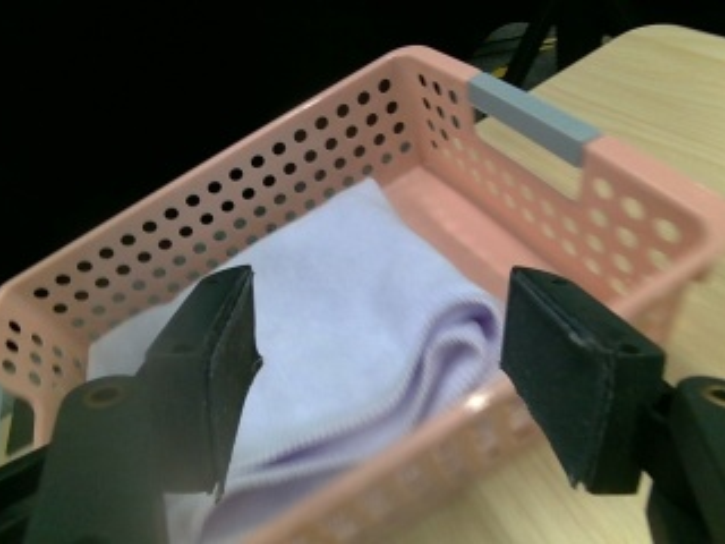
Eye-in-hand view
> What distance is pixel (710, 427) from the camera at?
6 cm.
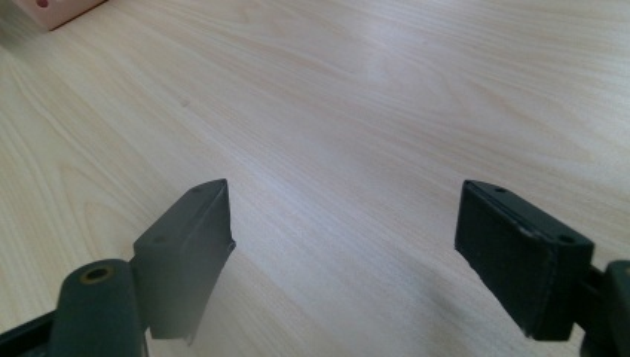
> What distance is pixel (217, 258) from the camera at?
9 cm.
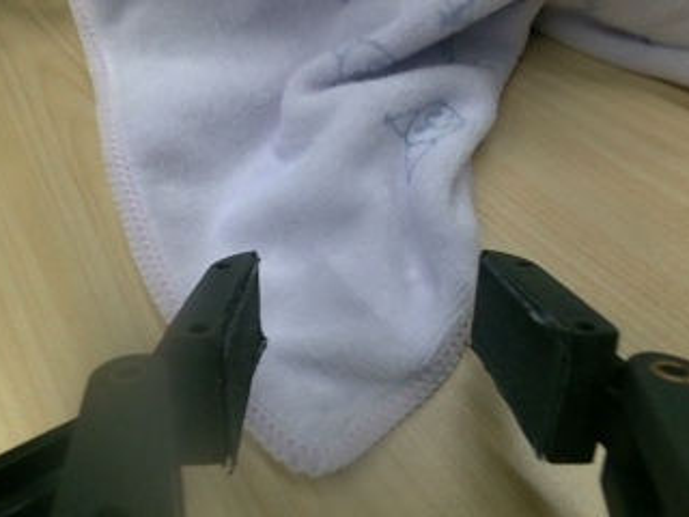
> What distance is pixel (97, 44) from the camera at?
19 cm.
